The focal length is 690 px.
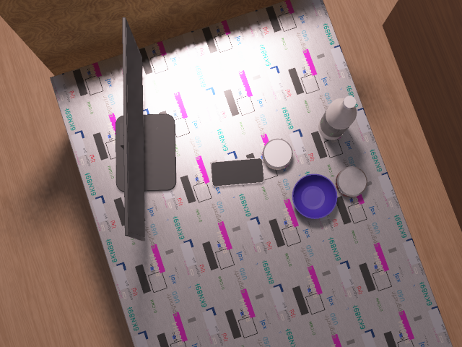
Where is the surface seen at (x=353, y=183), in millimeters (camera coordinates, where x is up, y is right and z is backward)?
(-27, 340, -1916)

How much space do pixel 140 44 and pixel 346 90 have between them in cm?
65.6

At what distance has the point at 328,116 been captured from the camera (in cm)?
178.5

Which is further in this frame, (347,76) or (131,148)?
(347,76)

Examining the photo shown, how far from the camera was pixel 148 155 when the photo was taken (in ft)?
6.40

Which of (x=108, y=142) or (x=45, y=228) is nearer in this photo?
(x=108, y=142)

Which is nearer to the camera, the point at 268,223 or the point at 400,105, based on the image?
the point at 268,223

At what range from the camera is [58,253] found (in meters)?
2.56

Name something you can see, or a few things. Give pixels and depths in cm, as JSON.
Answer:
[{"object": "phone", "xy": [237, 172], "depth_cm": 194.6}, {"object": "monitor", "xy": [153, 143], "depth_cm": 195.5}]

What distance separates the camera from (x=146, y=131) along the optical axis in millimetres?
1960

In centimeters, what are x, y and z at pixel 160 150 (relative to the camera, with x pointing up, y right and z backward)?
(6.6, -19.9, -195.3)

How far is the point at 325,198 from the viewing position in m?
1.94

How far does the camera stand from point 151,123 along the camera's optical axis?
1.96 m

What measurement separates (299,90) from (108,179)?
1.979 feet

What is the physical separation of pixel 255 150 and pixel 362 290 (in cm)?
49.3

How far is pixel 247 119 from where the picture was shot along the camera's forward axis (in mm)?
1976

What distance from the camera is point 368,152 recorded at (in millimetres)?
1964

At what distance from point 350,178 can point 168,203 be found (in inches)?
20.24
